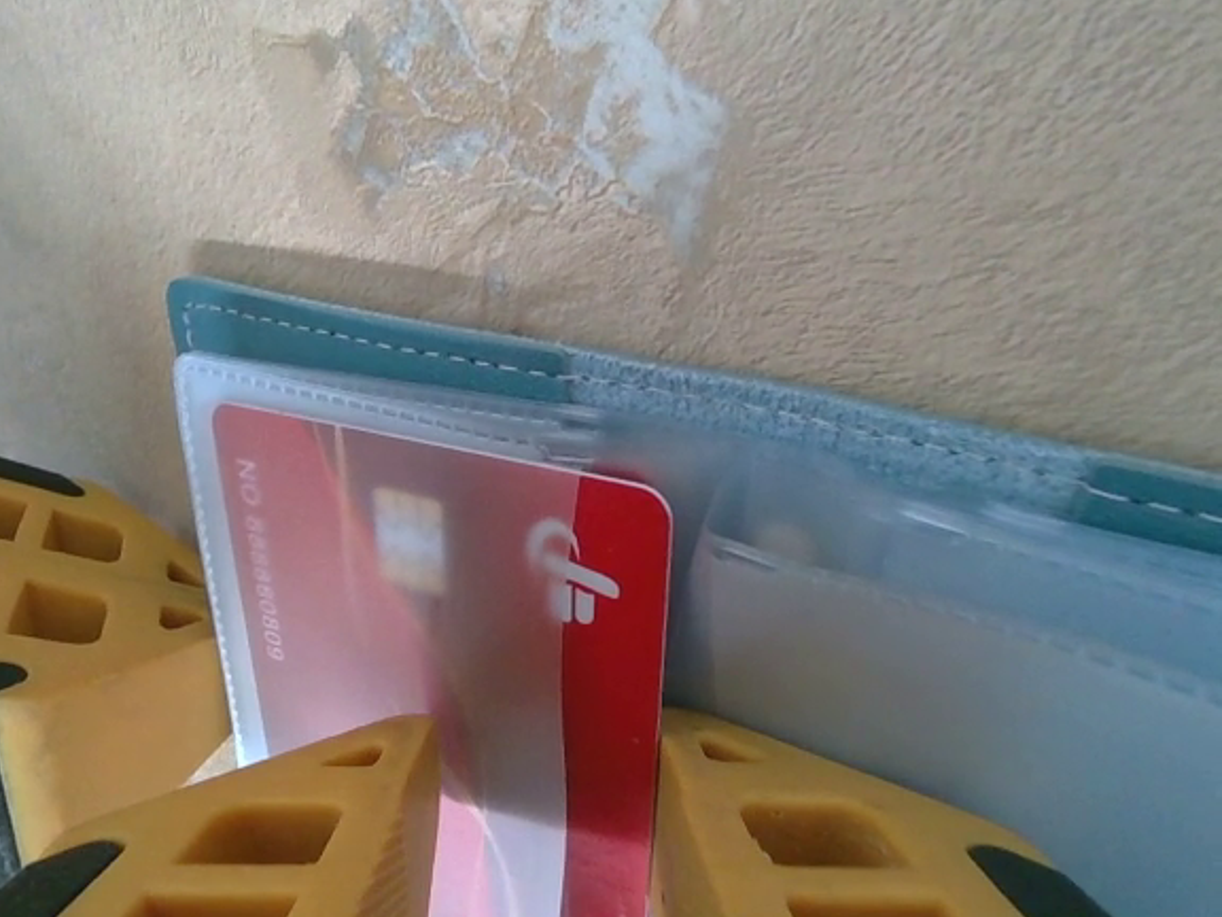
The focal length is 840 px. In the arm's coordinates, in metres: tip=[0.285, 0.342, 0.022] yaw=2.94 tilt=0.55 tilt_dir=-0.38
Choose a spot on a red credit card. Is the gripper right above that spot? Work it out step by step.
Red credit card: at (480, 591)
Where the gripper would land: (544, 750)
Offset right in the picture ≈ -0.005 m
Offset up in the picture ≈ 0.020 m
Picture right, in the arm's axes = (cos(yaw), sin(yaw)) = (cos(2.94), sin(2.94)) = (-0.980, 0.200)
Picture up, in the arm's axes = (-sin(yaw), cos(yaw)) = (-0.200, -0.980)
Move = offset right · picture right + offset up · picture up = -0.005 · (-0.980, 0.200) + 0.020 · (-0.200, -0.980) = (0.001, -0.021) m
New position = tip + move = (0.285, 0.342) + (0.001, -0.021) = (0.286, 0.321) m
Length of the move = √(0.001² + (-0.021)²) = 0.021 m
Lined up (within 0.02 m)? 0.021 ≥ 0.02, so no
